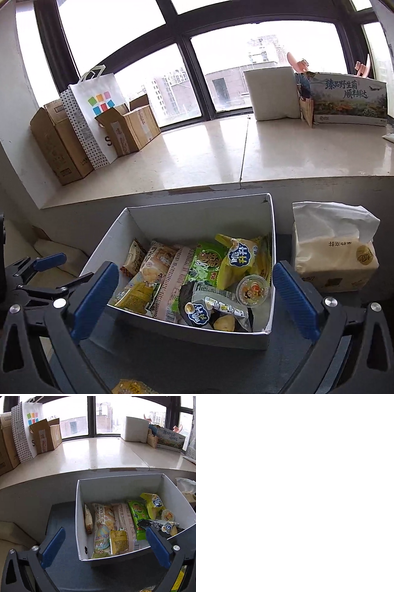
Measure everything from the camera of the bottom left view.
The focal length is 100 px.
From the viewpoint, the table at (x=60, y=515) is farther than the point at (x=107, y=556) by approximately 13.8 centimetres.
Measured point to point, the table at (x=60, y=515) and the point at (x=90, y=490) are 14.8 centimetres apart.
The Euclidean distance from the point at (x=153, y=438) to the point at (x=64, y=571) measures 76.3 centimetres.
